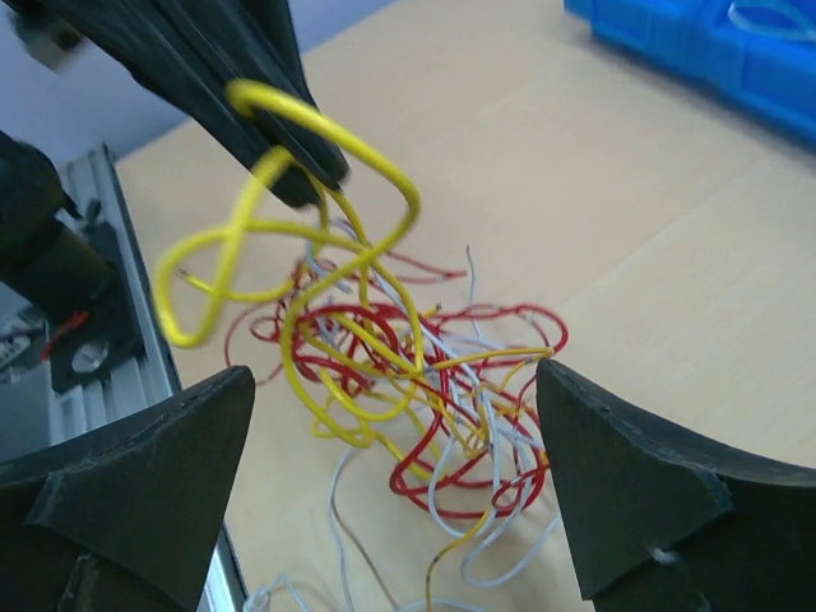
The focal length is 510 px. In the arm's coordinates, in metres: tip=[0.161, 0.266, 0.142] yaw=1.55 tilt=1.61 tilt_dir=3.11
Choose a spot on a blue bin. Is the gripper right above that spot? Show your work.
Blue bin: at (763, 70)
Going straight down, the gripper lands at: (472, 517)
Offset right in the image ≈ 0.213 m
Offset up in the image ≈ 0.229 m
Image right, in the arm's axes = (cos(yaw), sin(yaw)) = (cos(1.55), sin(1.55)) = (0.021, 1.000)
Image up, in the arm's axes = (-sin(yaw), cos(yaw)) = (-1.000, 0.021)
Move = offset right × image right + offset up × image up = 0.213 × (0.021, 1.000) + 0.229 × (-1.000, 0.021) = (-0.225, 0.218) m
New position = tip + move = (0.161, 0.266) + (-0.225, 0.218) = (-0.064, 0.484) m
Distance to move = √((-0.225)² + 0.218²) = 0.313 m
Lined up (within 0.02 m)? 0.313 ≥ 0.02, so no
